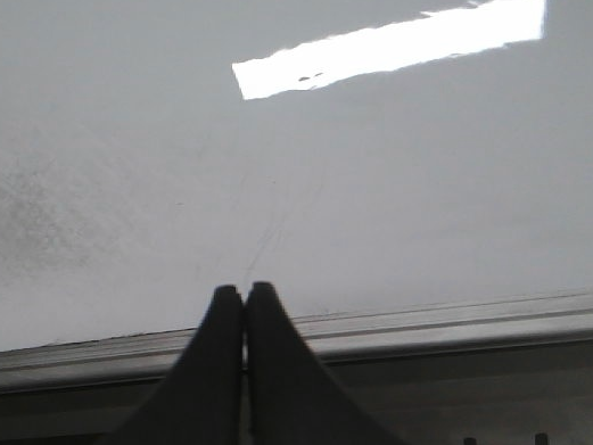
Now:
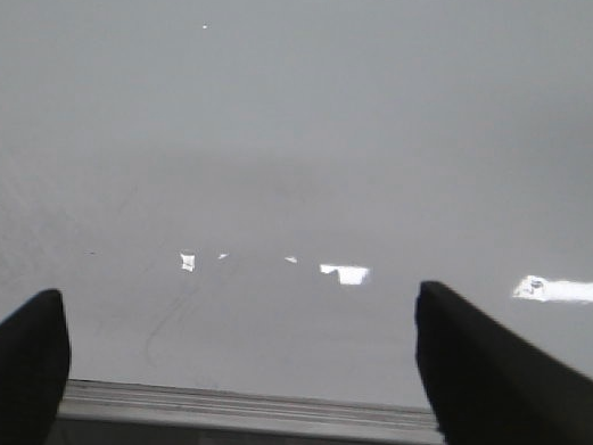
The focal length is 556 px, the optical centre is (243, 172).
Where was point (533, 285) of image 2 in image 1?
out of view
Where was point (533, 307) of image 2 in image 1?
out of view
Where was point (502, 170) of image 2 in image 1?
[583, 21]
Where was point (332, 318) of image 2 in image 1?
[437, 212]
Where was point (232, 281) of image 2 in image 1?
[320, 199]
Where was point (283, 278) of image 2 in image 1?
[373, 184]
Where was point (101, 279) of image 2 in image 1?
[191, 226]
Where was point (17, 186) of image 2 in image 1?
[104, 159]
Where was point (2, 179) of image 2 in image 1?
[91, 157]
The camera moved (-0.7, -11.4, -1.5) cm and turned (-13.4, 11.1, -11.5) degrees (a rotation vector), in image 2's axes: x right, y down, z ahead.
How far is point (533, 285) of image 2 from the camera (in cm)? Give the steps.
Same point in image 1: out of view, so can't triangulate
Depth ≈ 30.6 cm
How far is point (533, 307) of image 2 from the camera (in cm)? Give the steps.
Same point in image 1: out of view, so can't triangulate
Depth ≈ 30.4 cm
